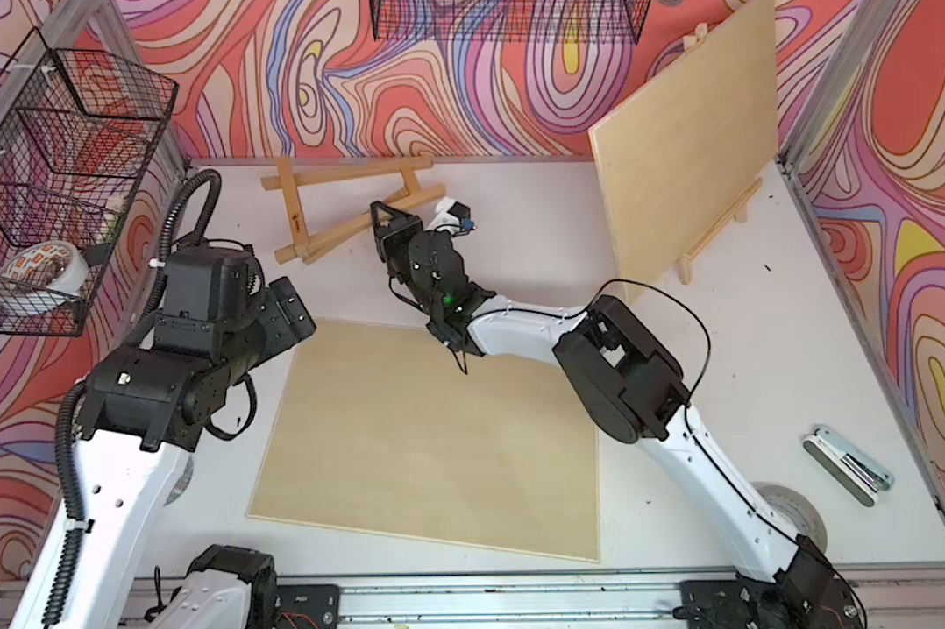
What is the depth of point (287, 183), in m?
0.988
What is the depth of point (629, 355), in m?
0.673
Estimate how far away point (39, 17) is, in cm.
86.2
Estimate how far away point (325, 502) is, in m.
1.290
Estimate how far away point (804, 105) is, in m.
1.184
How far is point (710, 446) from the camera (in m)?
0.655
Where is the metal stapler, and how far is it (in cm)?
(849, 463), 84.1 cm
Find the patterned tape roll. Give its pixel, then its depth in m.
(61, 265), 0.728 m
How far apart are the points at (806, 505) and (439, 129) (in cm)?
81.8
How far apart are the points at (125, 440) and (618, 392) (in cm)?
43.3
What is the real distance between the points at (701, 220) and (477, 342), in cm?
44.7
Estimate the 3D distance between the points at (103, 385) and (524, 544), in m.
0.553
